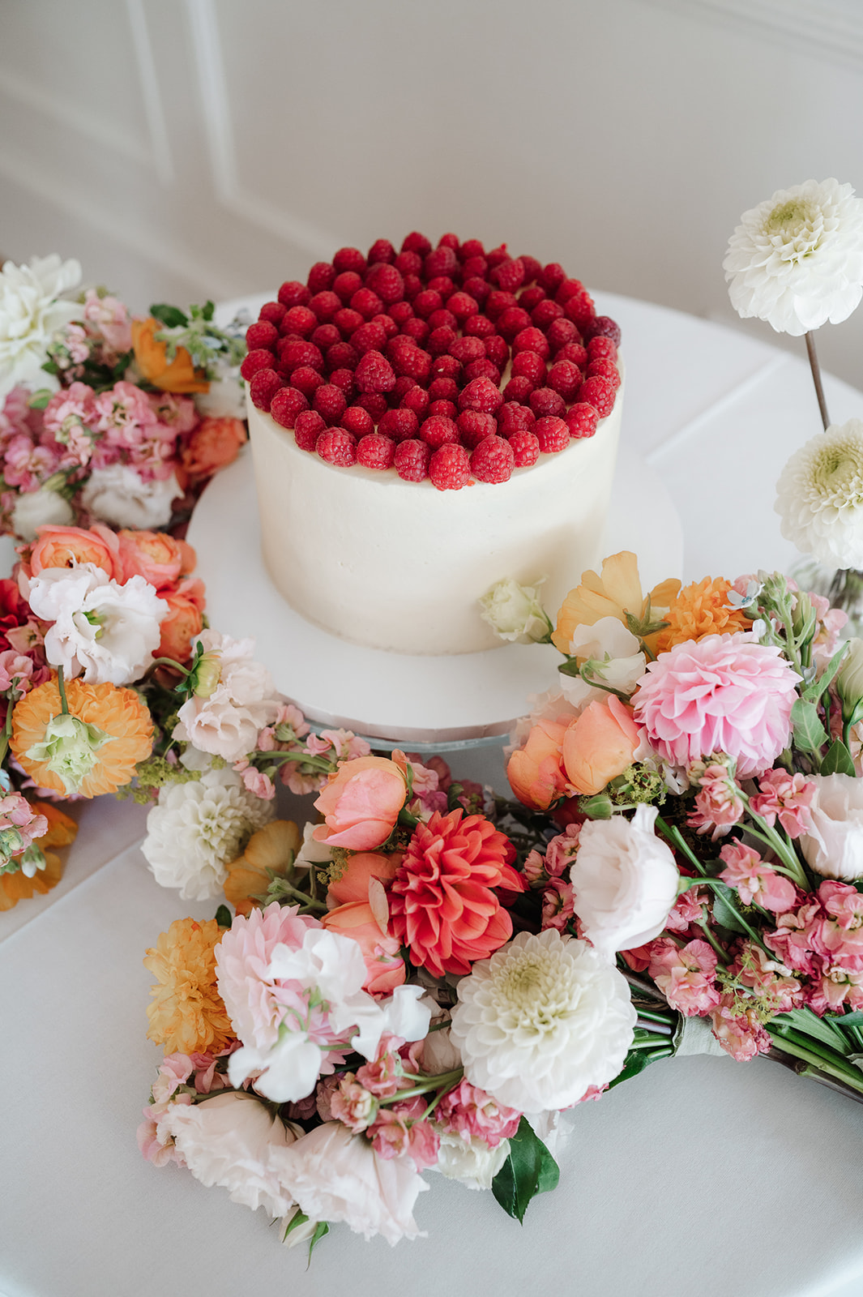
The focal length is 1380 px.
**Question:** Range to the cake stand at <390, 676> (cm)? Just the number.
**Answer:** 78.7

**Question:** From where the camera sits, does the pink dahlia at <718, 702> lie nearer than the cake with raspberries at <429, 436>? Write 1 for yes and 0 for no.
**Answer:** 1

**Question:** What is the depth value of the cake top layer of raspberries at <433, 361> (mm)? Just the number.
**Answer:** 774

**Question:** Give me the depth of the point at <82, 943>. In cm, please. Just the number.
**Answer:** 75.4

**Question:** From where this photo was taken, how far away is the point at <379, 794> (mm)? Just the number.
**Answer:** 627

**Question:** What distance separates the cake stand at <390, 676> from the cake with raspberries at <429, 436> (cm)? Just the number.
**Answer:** 14.5

